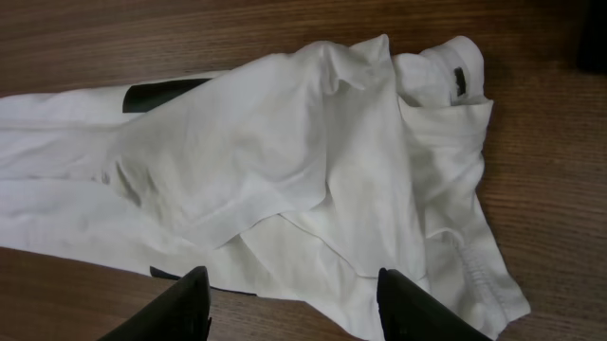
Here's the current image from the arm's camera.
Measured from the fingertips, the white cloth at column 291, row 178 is 7.3 centimeters away.
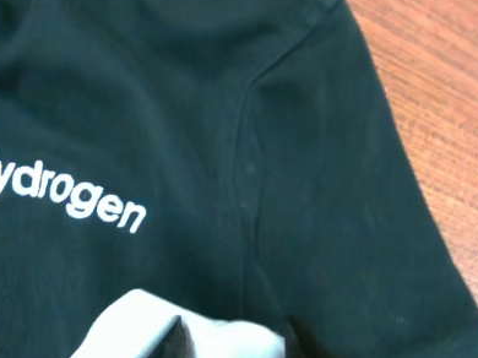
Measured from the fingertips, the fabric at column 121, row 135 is 7.4 centimeters away.
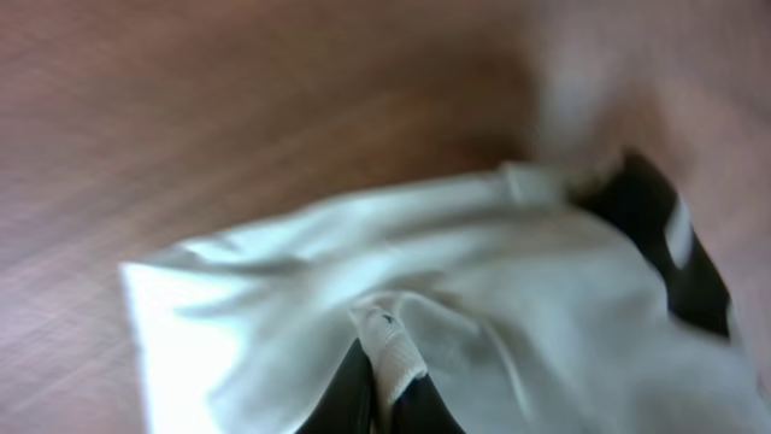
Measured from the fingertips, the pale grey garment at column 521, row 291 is 9.4 centimeters away.
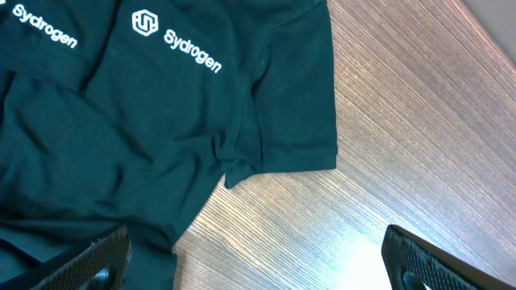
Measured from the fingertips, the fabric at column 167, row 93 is 18.9 centimeters away.
